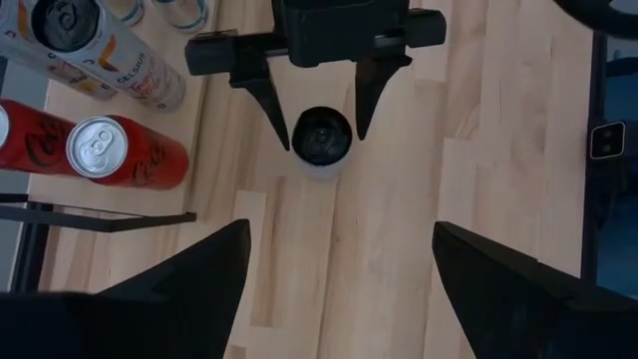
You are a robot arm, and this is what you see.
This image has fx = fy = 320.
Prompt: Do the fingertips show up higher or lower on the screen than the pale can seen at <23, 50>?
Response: lower

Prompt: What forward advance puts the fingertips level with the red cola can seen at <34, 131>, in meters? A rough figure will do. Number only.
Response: 0.19

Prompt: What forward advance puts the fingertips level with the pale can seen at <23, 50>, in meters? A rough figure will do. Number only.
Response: 0.21

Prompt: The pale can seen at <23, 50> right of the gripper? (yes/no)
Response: no

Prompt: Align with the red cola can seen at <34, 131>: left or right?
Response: left

